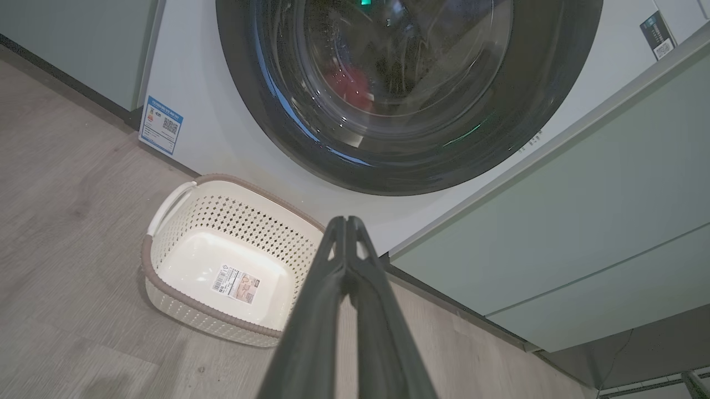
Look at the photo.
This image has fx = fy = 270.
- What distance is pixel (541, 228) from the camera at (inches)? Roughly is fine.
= 23
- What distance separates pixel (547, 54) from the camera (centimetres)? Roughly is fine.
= 35
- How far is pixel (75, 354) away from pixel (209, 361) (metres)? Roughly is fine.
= 0.18
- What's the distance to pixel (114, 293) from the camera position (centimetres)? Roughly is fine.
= 41
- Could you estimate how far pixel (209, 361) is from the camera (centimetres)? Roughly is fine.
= 43
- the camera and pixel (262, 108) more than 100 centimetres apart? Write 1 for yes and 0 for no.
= 0
